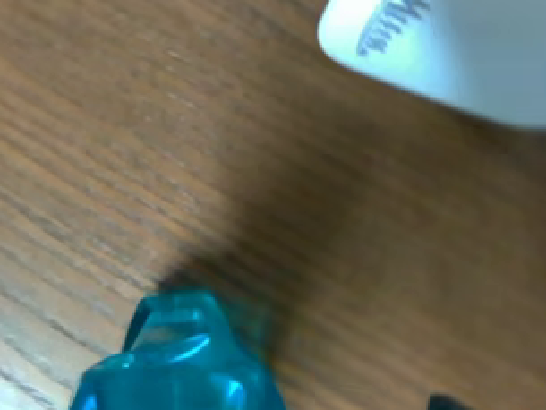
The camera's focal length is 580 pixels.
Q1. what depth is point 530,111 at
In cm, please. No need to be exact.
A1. Roughly 19cm from the viewpoint.

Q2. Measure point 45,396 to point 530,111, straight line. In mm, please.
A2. The distance is about 180mm.

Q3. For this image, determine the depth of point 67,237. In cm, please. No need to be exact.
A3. That's 19cm.

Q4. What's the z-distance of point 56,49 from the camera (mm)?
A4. Close to 198mm.

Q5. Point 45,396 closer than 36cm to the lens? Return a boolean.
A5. True

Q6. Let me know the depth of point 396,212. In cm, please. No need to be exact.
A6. Approximately 21cm.

